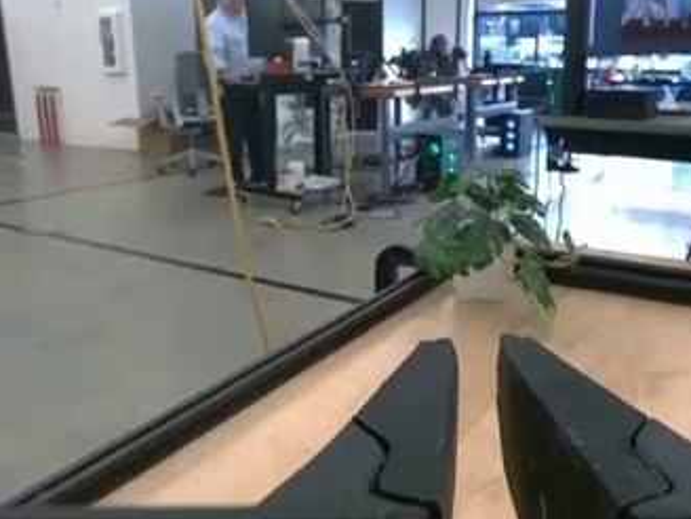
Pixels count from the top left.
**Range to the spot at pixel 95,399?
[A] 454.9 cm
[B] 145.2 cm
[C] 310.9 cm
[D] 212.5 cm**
D

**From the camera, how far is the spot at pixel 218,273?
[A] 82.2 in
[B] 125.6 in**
B

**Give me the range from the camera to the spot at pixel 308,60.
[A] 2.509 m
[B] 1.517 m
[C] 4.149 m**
C

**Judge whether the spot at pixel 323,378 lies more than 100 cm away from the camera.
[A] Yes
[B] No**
B

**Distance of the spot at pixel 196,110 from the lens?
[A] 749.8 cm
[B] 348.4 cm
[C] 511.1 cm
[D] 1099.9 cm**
C

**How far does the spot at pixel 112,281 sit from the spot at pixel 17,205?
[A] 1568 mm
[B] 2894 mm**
A

